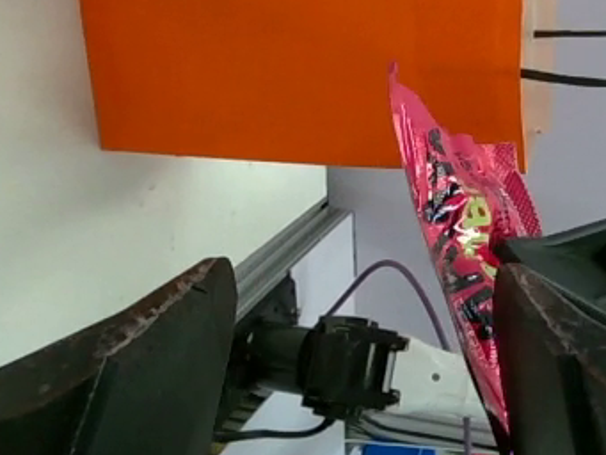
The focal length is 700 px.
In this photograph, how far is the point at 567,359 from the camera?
0.287 feet

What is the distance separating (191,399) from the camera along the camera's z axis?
0.125 meters

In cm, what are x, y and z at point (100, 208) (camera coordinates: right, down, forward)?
(-12.9, -1.3, 46.7)

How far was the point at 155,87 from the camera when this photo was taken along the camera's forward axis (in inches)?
16.71

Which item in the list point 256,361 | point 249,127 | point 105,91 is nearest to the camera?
point 249,127

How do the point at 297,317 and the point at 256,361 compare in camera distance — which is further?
the point at 297,317

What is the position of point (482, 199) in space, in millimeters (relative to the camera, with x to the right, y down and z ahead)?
(48, -7, 183)

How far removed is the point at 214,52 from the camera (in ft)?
1.299

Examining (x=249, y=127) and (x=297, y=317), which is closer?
(x=249, y=127)

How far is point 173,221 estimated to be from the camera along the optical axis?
0.545 metres

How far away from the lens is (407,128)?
0.179 metres

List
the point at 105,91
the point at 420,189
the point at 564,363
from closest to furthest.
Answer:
the point at 564,363, the point at 420,189, the point at 105,91

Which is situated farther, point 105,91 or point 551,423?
point 105,91

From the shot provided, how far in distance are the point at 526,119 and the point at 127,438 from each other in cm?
31.0

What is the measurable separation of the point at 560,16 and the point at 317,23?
46.4cm

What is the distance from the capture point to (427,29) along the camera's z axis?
1.081ft

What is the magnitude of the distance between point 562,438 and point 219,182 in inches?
20.74

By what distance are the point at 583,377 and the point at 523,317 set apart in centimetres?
3.4

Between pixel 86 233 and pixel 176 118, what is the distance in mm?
97

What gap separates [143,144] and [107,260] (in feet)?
0.278

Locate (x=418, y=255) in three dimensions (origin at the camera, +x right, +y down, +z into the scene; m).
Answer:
(0.150, 0.035, 0.894)

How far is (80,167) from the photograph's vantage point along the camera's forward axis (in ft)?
1.467

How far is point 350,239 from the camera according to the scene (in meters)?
0.916
